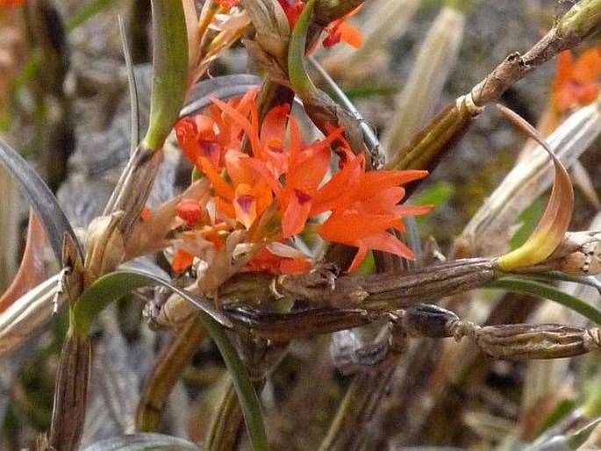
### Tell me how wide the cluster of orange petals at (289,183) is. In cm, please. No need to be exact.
Roughly 3 cm.

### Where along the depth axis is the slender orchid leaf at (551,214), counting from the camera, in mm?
Roughly 241 mm.

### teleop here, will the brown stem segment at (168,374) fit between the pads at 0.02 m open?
Yep.

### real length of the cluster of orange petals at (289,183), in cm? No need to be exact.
Roughly 5 cm.

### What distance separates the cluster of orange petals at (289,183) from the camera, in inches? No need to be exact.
Roughly 9 in.

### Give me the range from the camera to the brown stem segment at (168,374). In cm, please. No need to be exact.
Roughly 31 cm.

